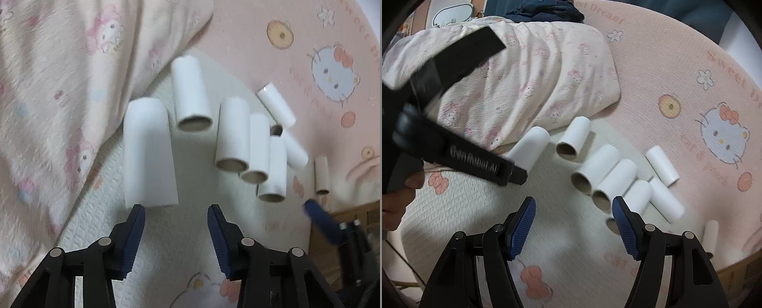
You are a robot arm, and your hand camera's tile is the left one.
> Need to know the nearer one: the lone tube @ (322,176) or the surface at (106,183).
The surface at (106,183)
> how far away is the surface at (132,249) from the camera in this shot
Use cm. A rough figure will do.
Approx. 8 centimetres
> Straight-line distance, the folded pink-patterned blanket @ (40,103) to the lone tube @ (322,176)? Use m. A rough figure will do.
Approx. 0.54 metres
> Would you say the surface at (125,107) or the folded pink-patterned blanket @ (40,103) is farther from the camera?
The surface at (125,107)
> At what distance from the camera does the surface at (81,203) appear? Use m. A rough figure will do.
Approx. 0.13 metres
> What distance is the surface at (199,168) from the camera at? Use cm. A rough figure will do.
Approx. 21 centimetres
